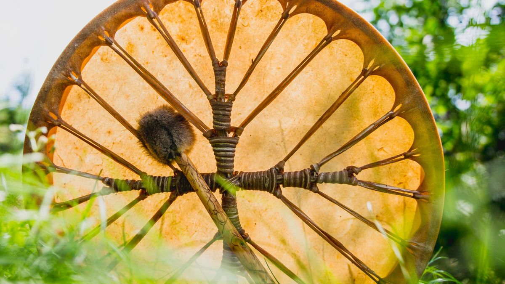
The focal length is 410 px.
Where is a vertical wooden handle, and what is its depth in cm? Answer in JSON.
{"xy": [224, 221], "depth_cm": 41.9}
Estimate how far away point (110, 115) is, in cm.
50.7
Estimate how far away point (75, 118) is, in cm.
49.5
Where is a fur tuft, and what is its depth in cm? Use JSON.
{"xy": [165, 134], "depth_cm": 42.0}
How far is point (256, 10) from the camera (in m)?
0.482
